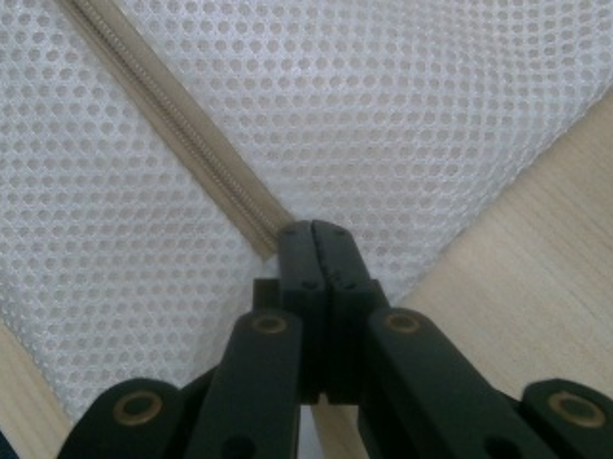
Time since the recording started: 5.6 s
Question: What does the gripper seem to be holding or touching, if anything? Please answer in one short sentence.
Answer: Its closed tips appear to be at the end of a beige zipper on white mesh fabric.

Question: Give the depth of the zipper at (184, 131) relative to the camera.
Answer: 11.1 centimeters

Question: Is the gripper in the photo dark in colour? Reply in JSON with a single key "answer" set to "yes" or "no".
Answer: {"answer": "yes"}

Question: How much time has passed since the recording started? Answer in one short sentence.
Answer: 5.6 seconds have passed since the recording started.

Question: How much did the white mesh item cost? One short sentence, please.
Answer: I can't tell its price from the photo.

